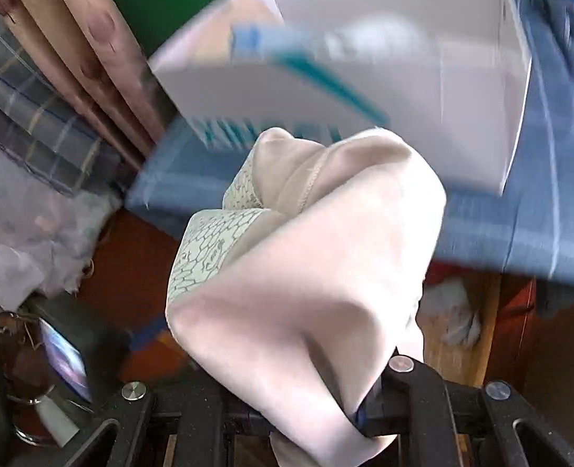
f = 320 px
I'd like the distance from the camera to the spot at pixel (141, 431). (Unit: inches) 2.3in
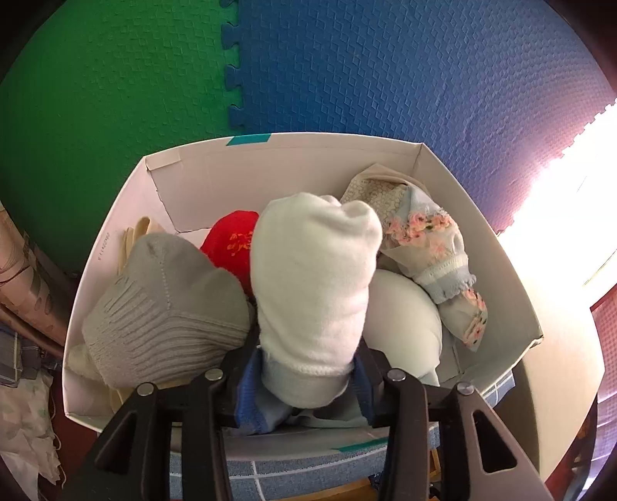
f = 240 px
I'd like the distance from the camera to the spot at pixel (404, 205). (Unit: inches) 6.1in
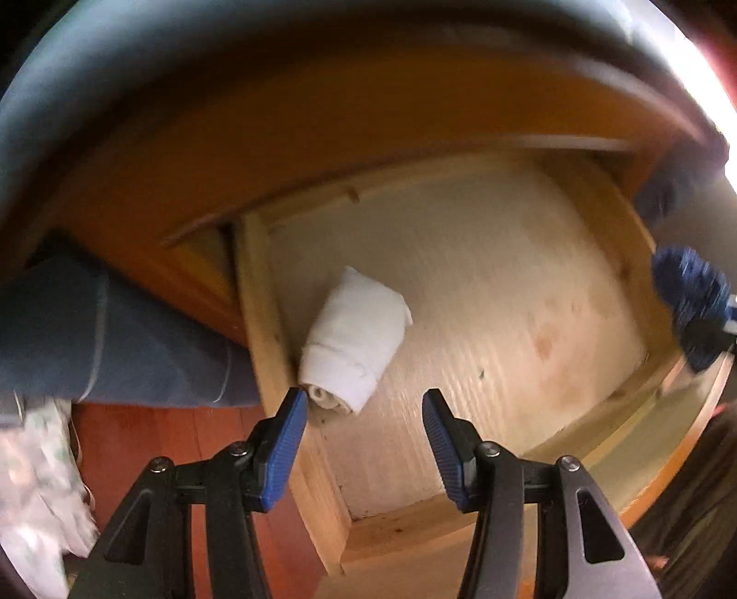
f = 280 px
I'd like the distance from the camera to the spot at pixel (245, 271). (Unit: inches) 7.2in
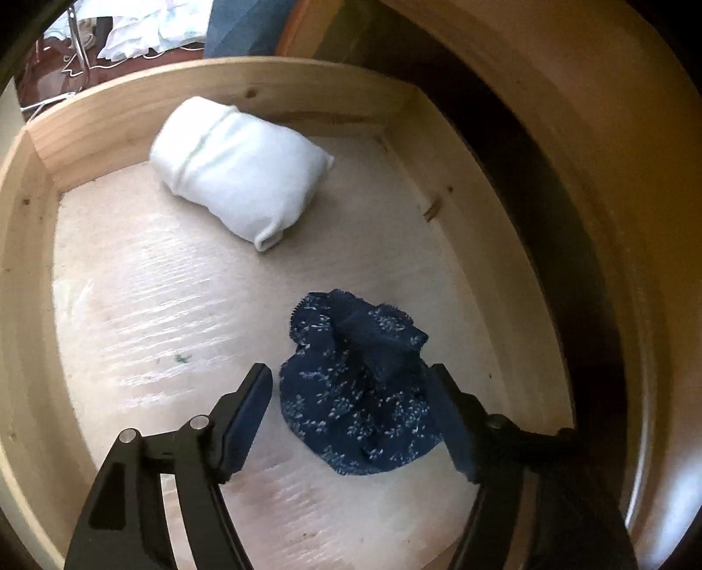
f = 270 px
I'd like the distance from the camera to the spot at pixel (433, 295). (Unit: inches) 7.3in
